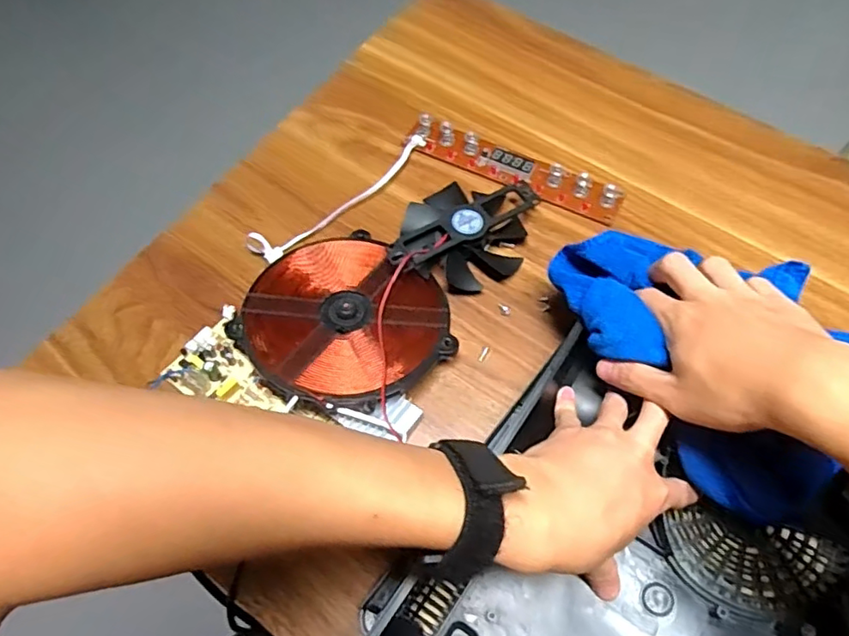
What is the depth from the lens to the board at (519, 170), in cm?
51.5
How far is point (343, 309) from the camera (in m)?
0.433
